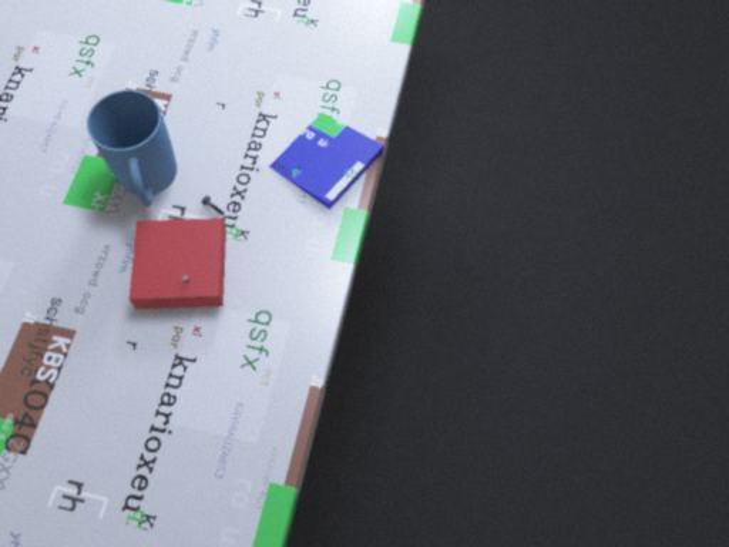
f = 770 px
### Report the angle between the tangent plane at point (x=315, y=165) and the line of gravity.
About 81 deg

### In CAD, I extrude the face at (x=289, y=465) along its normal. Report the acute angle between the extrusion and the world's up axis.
About 0 deg

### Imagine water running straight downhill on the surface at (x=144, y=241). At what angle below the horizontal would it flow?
About 0 deg

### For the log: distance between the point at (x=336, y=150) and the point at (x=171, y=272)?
About 240 mm

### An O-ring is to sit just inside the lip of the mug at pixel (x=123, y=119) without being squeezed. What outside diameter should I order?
About 74 mm

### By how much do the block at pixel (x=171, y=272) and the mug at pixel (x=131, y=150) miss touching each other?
About 15 mm

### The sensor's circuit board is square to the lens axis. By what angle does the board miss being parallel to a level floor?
About 25 deg

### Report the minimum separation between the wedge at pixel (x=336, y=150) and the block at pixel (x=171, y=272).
About 92 mm

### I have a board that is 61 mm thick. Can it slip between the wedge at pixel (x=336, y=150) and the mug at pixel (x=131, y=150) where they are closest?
Yes

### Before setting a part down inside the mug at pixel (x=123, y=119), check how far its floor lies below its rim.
About 96 mm

